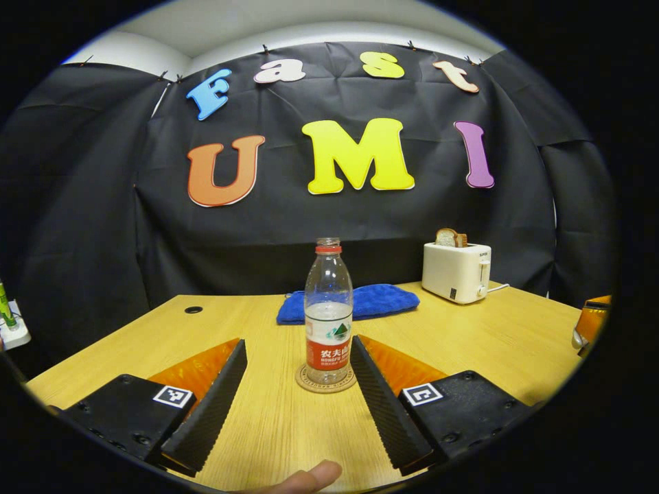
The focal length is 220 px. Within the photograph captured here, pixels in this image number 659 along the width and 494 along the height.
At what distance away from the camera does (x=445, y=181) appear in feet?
2.154

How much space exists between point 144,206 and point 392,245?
918 millimetres

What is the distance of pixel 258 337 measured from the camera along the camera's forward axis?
378 millimetres

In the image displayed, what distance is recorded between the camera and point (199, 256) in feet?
2.114

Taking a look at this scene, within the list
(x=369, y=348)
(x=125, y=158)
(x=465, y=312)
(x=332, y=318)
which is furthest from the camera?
(x=125, y=158)

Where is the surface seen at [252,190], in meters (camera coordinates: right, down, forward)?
(-0.242, -0.210, 0.656)

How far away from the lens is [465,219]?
665 millimetres

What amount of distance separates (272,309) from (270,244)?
23.1 centimetres

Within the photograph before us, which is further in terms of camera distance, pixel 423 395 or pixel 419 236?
pixel 419 236

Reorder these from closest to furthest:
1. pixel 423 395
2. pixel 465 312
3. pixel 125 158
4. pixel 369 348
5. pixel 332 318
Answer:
pixel 423 395
pixel 369 348
pixel 332 318
pixel 465 312
pixel 125 158

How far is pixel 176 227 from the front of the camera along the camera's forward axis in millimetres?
623

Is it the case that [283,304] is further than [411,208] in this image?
No

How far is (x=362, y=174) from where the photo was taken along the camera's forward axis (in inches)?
26.14

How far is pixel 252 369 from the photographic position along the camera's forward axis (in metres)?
0.267

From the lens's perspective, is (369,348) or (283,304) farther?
(283,304)

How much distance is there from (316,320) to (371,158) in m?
0.622

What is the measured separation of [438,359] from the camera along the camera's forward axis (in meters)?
0.270

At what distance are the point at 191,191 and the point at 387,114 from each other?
30.28 inches

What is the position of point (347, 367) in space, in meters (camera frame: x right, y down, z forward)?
(0.029, 0.183, 0.255)

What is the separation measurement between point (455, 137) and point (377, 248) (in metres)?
0.576

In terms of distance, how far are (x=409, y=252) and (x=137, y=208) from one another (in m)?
1.011

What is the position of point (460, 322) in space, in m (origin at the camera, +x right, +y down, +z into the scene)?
(0.282, 0.174, 0.378)

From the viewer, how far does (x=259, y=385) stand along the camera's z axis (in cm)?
23.0
